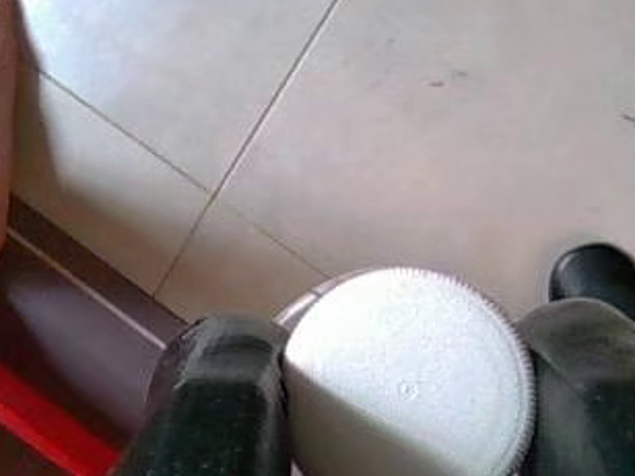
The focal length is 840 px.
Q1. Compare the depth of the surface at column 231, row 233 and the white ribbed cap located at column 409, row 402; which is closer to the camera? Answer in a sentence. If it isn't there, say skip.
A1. It looks like the white ribbed cap located at column 409, row 402 is nearer.

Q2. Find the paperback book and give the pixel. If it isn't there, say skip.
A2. skip

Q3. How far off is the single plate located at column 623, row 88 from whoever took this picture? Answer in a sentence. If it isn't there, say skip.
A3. skip

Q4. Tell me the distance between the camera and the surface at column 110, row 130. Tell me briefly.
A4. Estimated at 71.5 cm.

